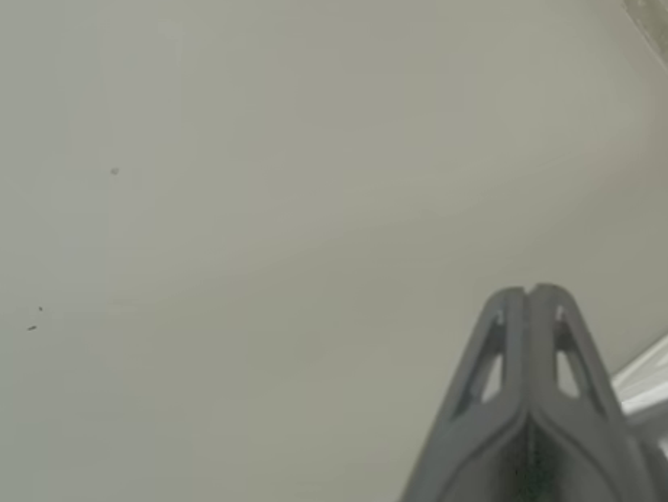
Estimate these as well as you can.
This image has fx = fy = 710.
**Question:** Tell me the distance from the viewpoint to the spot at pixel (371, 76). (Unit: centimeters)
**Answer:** 90.1 centimeters

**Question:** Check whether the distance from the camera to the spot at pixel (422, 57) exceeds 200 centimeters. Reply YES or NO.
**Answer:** NO

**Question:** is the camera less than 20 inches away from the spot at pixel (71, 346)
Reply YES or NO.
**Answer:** NO

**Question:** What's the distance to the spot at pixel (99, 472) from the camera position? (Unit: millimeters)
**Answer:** 646 millimeters

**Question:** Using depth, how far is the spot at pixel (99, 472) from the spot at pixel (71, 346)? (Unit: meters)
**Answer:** 0.106 meters

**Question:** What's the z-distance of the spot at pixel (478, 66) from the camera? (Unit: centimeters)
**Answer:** 97.2 centimeters

